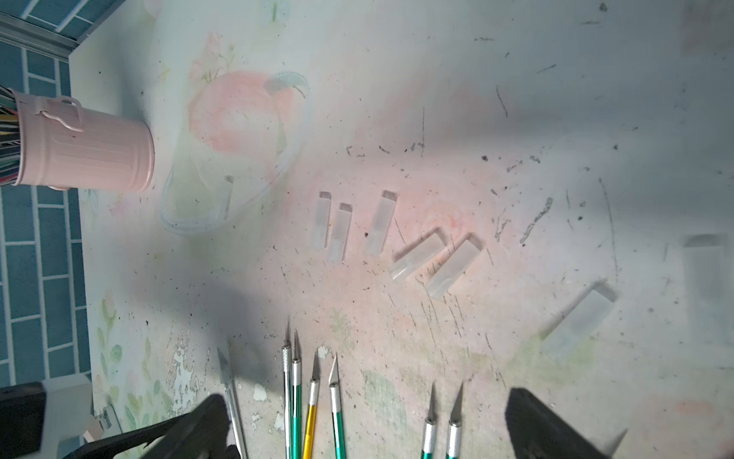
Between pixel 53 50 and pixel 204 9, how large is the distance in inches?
17.20

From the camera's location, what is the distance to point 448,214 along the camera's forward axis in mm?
194

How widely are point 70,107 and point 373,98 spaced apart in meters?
0.343

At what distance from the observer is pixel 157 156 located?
1.225ft

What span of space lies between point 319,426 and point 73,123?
387 mm

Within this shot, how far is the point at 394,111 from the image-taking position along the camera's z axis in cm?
21.0

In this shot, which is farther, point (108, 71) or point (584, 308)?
point (108, 71)

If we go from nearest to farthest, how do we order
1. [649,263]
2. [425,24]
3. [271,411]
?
[649,263]
[425,24]
[271,411]

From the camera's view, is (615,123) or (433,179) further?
(433,179)

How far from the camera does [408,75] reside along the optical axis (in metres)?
0.205

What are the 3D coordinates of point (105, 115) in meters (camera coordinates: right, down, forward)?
(-0.316, -0.128, 0.345)

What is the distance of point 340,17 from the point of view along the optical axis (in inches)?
9.08

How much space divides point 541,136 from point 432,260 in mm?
93

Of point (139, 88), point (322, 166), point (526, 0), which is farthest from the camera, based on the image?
point (139, 88)

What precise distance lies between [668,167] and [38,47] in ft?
2.772

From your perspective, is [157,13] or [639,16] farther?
[157,13]

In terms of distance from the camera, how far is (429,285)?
0.638 ft

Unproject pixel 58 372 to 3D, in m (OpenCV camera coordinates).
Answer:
(-0.585, 0.251, 0.523)

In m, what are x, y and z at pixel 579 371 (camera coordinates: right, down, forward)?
(0.116, 0.073, 0.161)

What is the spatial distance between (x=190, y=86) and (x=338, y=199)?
242mm

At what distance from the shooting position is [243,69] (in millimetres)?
287

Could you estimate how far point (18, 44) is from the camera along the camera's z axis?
19.04 inches

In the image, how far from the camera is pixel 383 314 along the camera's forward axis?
0.219m
